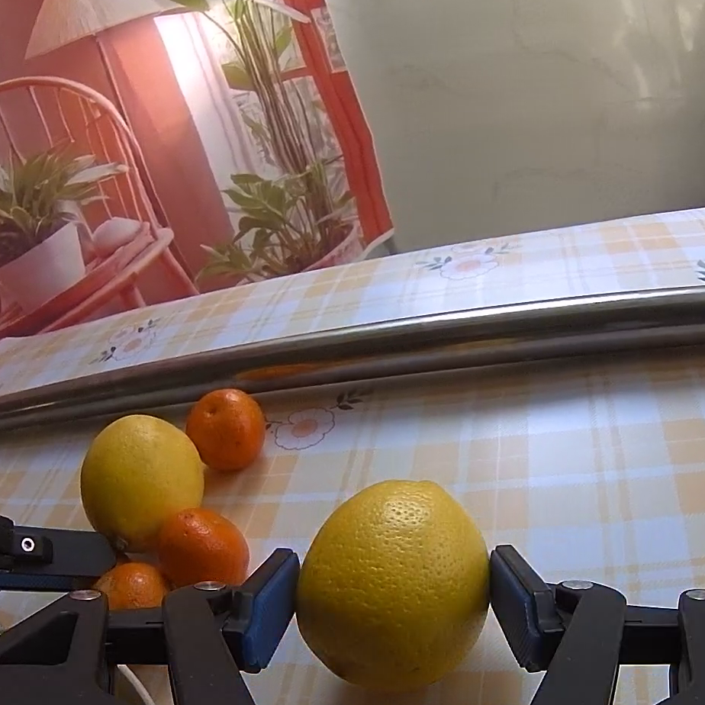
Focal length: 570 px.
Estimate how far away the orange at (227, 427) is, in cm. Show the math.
Real span ≈ 3.9 cm
Edges: (207, 393), (249, 464)
Span in the image = √((249 - 207)² + (464 - 393)²) = 82 px
Depth = focal length · real span / span in the image = 570 · 3.9 / 82 = 27.1 cm
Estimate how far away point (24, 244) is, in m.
0.647
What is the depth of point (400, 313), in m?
0.337
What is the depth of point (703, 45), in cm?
92.2
